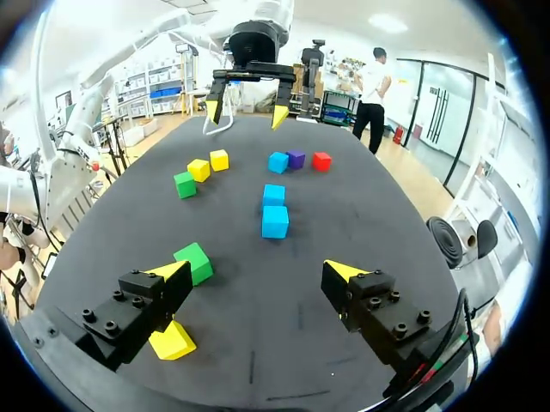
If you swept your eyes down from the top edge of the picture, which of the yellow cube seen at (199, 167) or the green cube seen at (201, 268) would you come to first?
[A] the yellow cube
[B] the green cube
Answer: A
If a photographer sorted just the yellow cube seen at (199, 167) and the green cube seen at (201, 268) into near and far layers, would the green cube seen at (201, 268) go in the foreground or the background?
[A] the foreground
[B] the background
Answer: A
